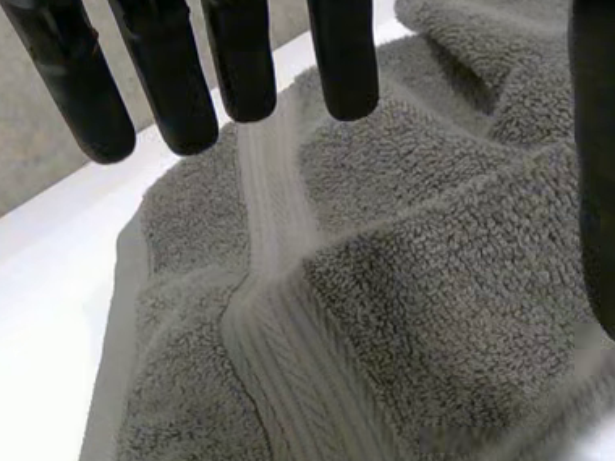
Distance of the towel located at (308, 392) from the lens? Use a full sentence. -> The range from the camera to the towel located at (308, 392) is 17.8 cm.
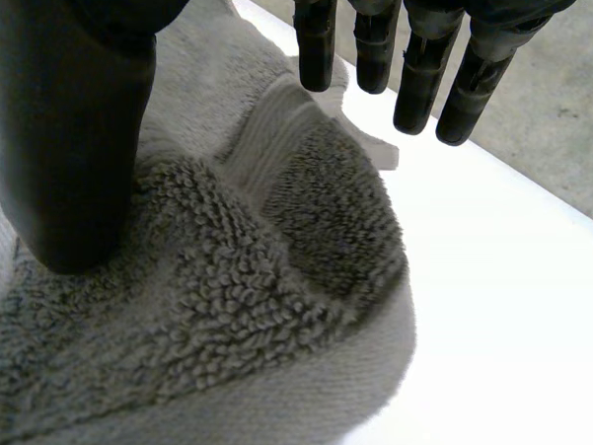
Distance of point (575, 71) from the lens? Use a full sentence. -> The range from the camera to point (575, 71) is 56.1 cm.
